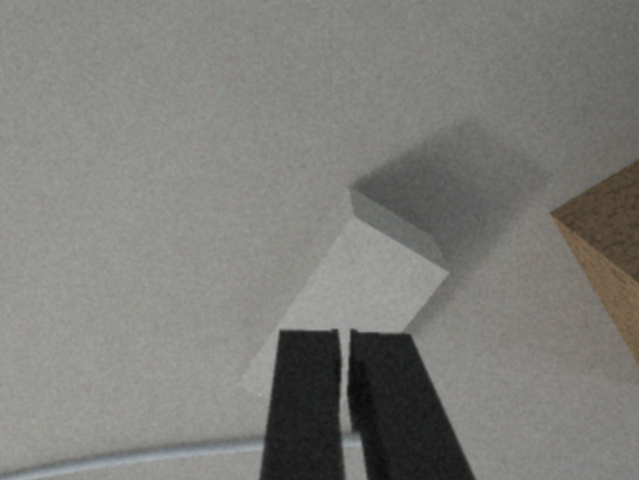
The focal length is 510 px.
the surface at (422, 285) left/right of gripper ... right
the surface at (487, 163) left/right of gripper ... right
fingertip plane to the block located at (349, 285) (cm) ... 6.1
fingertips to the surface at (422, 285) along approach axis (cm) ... 6.1
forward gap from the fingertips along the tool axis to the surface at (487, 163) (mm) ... 91
